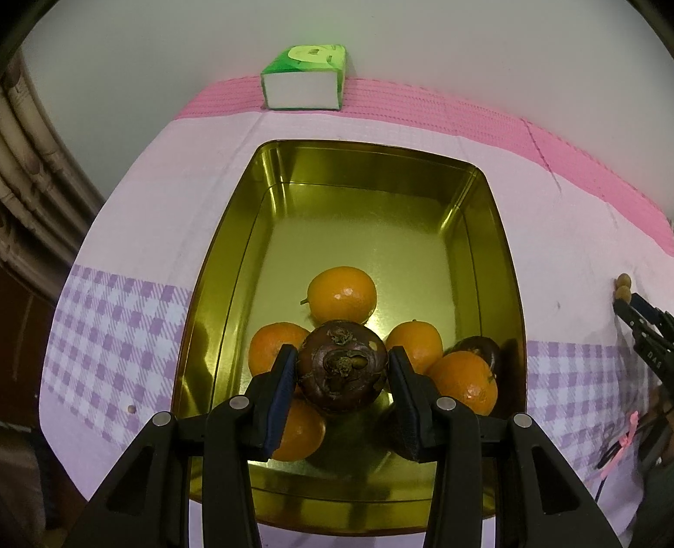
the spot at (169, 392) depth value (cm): 14.1
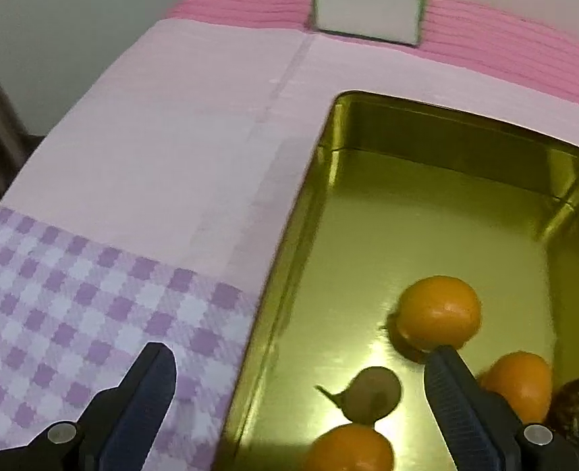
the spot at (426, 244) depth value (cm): 21.8
